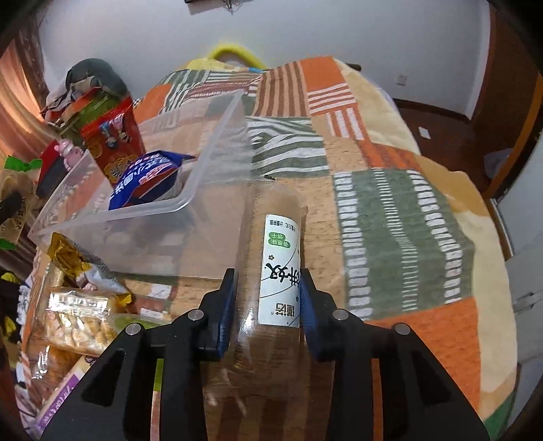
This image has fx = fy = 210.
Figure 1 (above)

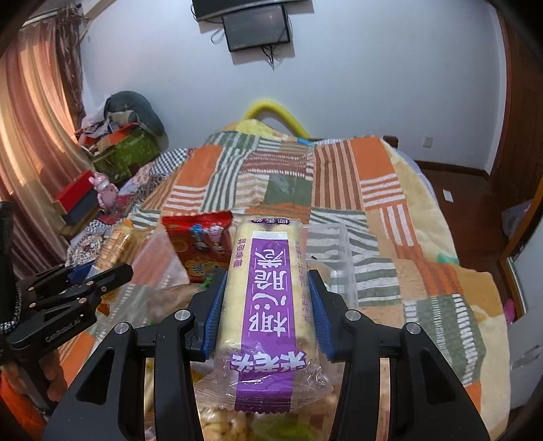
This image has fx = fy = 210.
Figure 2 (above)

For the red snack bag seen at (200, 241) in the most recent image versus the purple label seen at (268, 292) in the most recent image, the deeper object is the red snack bag.
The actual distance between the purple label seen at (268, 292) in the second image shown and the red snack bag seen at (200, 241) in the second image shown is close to 14.7 cm.
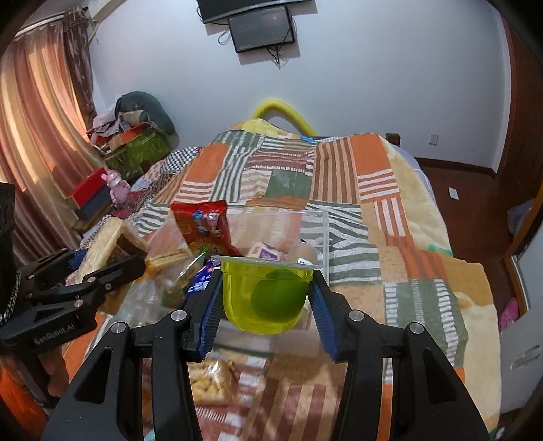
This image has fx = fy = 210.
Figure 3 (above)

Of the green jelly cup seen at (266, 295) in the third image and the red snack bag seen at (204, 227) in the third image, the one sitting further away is the red snack bag.
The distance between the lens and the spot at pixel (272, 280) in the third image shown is 10.8 cm.
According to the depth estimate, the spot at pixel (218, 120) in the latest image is 147.7 cm from the camera.
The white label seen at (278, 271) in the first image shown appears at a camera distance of 10.8 cm.
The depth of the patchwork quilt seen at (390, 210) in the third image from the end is 13.3 cm.
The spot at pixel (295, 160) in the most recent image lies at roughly 58.4 cm from the camera.
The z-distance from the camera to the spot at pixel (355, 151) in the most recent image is 55.4 cm.
